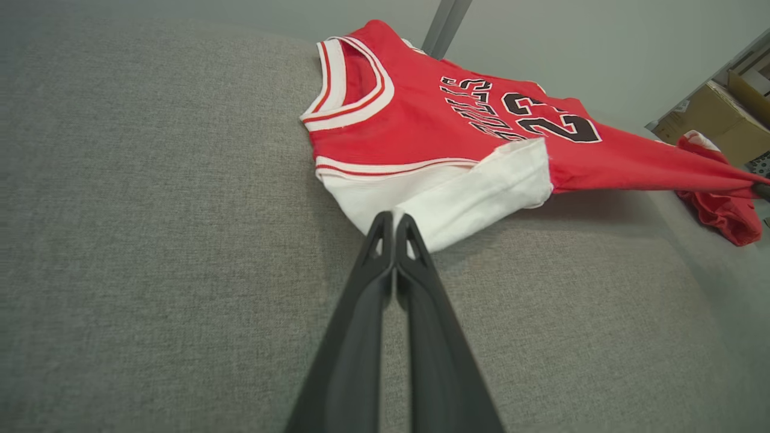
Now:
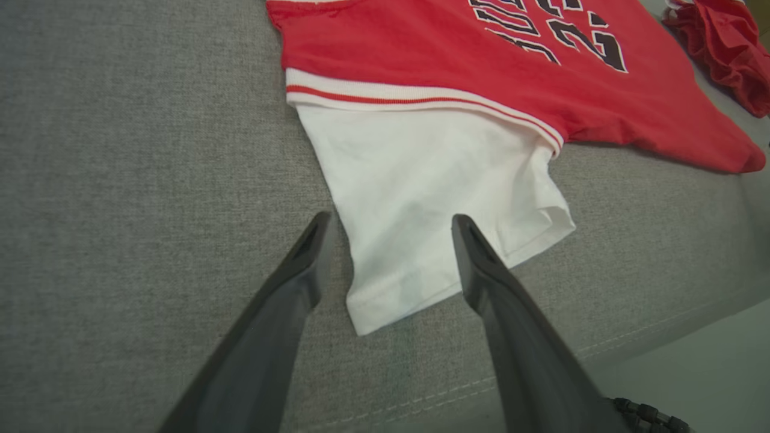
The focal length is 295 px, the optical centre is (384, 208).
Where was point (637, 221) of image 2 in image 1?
[663, 406]
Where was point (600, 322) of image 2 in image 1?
out of view
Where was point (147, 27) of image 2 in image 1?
[260, 295]
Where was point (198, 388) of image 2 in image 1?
on the gripper
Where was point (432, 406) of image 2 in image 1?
out of view
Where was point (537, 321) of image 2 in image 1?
on the gripper
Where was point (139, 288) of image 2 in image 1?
out of view
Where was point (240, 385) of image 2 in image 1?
on the gripper
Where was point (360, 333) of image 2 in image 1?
out of view
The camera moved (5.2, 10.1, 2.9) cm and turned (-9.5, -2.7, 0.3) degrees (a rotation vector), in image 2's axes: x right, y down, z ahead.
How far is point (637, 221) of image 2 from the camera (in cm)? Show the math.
In image 1: (663, 406)
Lens distortion: too large to triangulate
Depth by eye: about 18.4 cm
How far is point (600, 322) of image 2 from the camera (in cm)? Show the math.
In image 1: out of view, so can't triangulate
Depth by eye: about 16.1 cm
